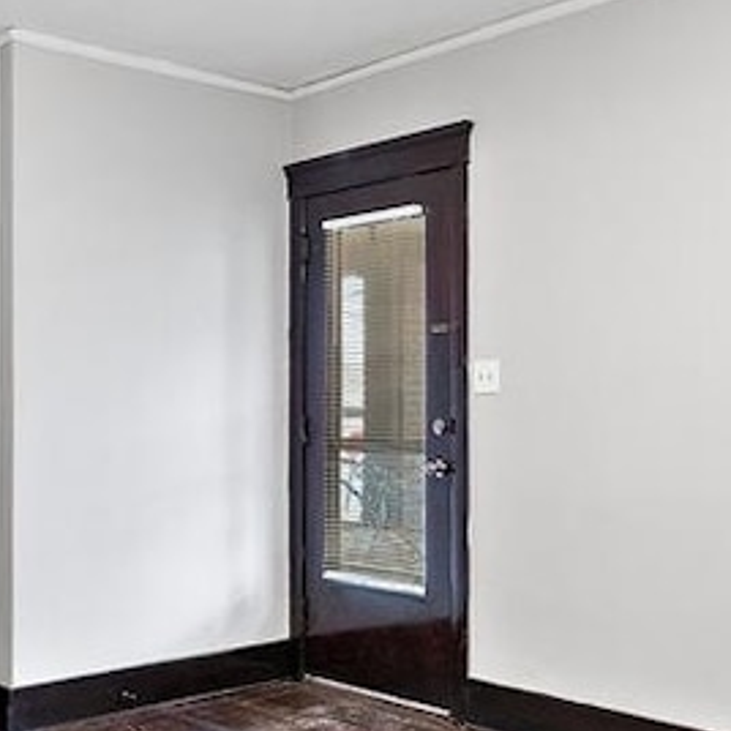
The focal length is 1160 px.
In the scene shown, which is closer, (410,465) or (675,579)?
(675,579)

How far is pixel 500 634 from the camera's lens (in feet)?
14.1

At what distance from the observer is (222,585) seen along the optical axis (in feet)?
16.4

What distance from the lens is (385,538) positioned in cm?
482

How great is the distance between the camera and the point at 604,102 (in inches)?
158

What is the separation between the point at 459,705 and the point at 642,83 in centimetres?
237

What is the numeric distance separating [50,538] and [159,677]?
2.48ft

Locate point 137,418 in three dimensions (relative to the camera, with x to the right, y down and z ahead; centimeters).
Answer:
(-92, 22, 477)

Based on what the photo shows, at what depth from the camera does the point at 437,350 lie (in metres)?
4.59

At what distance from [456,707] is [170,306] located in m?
2.00

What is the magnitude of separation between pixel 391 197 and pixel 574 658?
2.00 metres

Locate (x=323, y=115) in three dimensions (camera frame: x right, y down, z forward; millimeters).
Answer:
(-181, -1102, 5199)

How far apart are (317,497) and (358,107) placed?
67.1 inches

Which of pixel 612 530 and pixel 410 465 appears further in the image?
pixel 410 465

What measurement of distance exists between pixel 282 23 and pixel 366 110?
68cm

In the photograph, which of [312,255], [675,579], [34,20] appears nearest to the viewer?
[675,579]

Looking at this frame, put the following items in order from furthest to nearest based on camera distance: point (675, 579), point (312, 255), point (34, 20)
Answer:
point (312, 255) → point (34, 20) → point (675, 579)

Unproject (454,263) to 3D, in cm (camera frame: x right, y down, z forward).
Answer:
(35, -40, 454)

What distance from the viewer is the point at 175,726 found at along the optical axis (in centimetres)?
443

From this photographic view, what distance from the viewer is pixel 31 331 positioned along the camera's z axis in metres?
4.46

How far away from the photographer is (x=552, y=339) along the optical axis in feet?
13.6

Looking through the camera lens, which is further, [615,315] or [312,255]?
[312,255]

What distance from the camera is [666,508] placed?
3.75 m
